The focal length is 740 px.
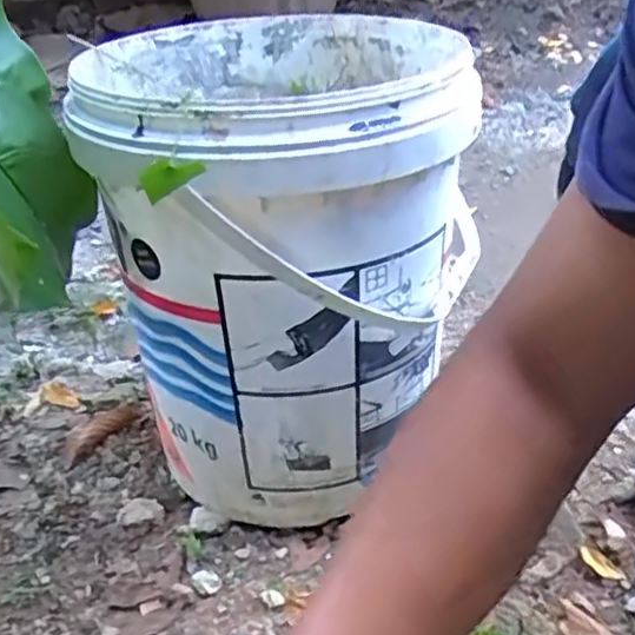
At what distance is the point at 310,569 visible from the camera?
0.606m

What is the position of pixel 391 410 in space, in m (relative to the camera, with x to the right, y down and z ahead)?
(0.060, 0.076, 0.599)

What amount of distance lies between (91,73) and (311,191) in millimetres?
217

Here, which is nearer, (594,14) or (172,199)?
(172,199)

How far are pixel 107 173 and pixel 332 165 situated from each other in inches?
5.90

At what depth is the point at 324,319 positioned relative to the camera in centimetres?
51.9

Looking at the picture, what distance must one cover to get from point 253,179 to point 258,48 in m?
0.296

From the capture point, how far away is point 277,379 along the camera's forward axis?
54.5 centimetres

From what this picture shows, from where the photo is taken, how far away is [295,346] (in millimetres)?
529

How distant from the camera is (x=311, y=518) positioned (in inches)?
24.92

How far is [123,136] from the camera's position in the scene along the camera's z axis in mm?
458

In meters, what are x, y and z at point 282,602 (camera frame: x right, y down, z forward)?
(-0.028, 0.226, 0.581)

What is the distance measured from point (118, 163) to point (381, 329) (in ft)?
0.712

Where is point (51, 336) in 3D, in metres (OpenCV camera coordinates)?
(-0.308, 0.022, 0.853)

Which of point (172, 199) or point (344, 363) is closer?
point (172, 199)

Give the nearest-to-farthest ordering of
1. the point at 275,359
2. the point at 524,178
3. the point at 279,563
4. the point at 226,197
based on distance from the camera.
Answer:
the point at 226,197 → the point at 275,359 → the point at 279,563 → the point at 524,178

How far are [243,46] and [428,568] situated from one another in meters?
0.518

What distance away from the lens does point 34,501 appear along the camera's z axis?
67.4cm

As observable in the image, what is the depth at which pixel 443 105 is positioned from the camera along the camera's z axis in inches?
19.05

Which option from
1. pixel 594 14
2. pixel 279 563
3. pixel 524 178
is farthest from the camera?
pixel 594 14

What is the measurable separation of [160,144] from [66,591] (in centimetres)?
37.4

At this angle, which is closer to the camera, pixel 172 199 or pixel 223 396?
pixel 172 199

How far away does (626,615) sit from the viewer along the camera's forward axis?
550 millimetres
